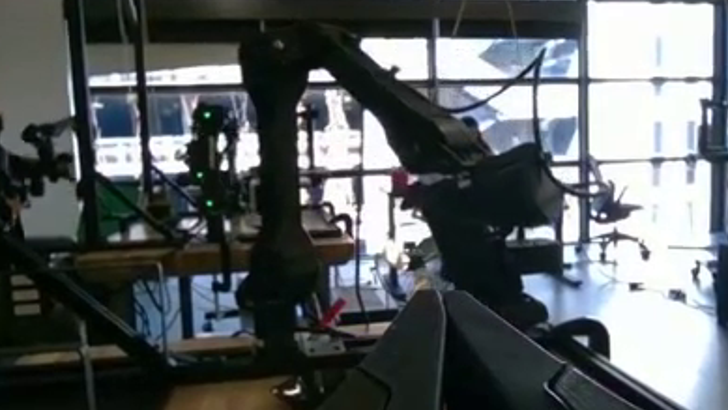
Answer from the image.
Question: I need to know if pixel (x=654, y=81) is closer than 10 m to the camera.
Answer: yes

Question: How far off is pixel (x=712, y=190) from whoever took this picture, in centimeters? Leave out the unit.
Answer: 460.1

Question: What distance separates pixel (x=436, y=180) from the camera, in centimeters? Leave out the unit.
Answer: 59.0

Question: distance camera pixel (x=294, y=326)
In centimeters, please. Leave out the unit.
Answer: 77.1

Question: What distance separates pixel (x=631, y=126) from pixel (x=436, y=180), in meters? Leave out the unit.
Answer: 4.702

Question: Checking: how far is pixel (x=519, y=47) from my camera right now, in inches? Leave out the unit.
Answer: 184.3

